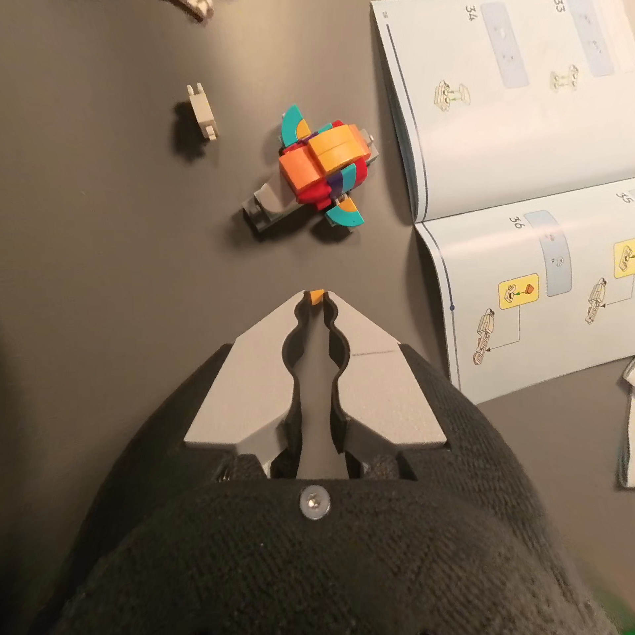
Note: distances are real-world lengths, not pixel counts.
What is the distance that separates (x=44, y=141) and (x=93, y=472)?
0.170 metres

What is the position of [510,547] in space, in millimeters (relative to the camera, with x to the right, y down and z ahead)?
(33, 39, 45)

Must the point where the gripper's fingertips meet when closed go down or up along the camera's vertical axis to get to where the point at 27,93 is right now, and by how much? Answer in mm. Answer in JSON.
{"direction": "up", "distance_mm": 95}

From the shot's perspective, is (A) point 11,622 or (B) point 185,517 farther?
(A) point 11,622

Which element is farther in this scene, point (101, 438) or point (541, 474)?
point (541, 474)

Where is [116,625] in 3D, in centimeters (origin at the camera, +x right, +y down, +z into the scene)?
(-2.8, 4.3, 3.7)

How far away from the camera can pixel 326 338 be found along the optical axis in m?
0.159

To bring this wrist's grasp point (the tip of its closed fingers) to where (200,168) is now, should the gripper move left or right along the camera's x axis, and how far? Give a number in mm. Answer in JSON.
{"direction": "left", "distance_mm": 62}

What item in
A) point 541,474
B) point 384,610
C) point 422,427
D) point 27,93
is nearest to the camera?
point 384,610

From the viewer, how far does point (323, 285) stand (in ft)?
0.515

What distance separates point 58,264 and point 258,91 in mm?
139

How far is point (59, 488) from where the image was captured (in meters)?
0.139

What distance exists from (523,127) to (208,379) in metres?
0.222

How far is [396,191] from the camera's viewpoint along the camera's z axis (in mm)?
161

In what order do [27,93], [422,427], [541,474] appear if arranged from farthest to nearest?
[541,474]
[27,93]
[422,427]

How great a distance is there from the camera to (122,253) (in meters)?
0.139

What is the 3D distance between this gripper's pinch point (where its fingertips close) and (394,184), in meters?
0.082

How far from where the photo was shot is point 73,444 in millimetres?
140

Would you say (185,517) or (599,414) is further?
(599,414)

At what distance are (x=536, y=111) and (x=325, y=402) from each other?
0.717 feet

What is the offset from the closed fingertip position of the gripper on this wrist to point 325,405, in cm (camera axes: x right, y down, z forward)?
(0.5, 6.7, 0.7)

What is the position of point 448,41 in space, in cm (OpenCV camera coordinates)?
(7.7, -16.2, 15.6)

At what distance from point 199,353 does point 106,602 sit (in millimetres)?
116

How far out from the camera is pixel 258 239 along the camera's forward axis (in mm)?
150

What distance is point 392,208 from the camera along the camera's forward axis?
0.529 ft

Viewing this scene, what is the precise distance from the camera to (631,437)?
0.194m

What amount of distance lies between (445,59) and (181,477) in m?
0.234
